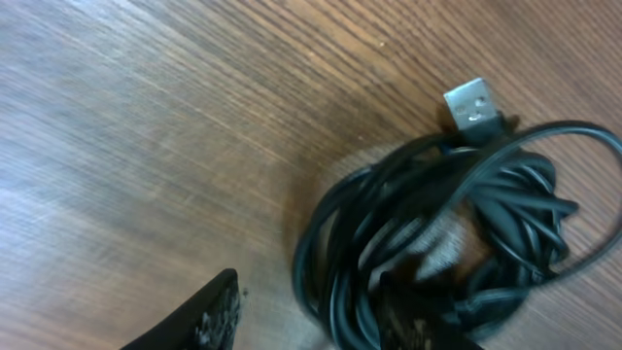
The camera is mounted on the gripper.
Looking at the picture, what's the actual width of the silver USB plug? Tell me briefly. 17 mm, roughly.
